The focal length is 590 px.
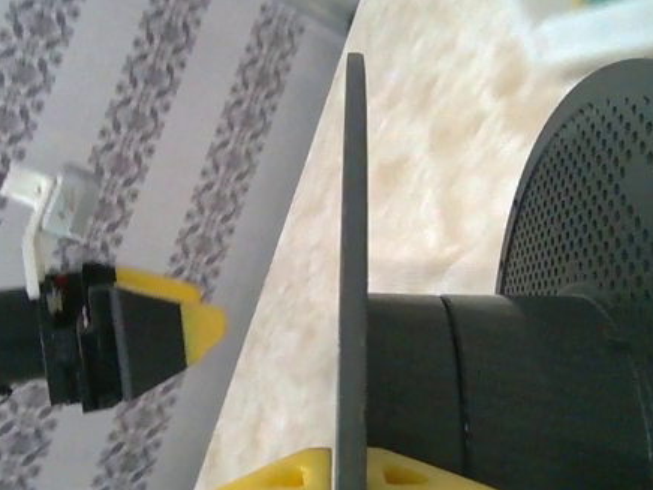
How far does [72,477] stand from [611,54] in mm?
739

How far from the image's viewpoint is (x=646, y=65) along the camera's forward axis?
122 mm

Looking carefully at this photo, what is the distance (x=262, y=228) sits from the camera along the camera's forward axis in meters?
0.821

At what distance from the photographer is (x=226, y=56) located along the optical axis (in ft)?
2.578

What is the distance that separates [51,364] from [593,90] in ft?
0.940

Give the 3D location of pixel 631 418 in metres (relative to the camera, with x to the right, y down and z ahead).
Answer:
(0.062, 0.036, 0.118)

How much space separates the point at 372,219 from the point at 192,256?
0.318 m

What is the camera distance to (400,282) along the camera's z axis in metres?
0.477

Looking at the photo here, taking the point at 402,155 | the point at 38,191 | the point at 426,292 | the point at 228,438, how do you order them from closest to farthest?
the point at 38,191, the point at 426,292, the point at 402,155, the point at 228,438

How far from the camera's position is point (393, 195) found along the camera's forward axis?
0.535 m

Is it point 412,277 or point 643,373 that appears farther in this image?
point 412,277

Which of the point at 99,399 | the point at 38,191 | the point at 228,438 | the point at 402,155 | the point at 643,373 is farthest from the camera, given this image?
the point at 228,438

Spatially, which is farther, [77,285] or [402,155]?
[402,155]

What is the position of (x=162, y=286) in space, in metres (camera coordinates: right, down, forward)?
(-0.119, 0.031, 0.430)

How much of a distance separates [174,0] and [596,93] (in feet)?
2.347

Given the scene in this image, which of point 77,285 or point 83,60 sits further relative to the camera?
point 83,60

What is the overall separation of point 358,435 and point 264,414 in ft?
1.867

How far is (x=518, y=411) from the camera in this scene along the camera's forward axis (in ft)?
0.398

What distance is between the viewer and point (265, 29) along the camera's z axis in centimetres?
80.6

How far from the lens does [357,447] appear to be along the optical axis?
0.071 metres

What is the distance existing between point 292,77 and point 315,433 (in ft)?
1.668

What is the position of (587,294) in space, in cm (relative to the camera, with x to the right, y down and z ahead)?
(6.5, 1.2, 14.5)

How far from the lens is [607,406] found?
0.394 ft
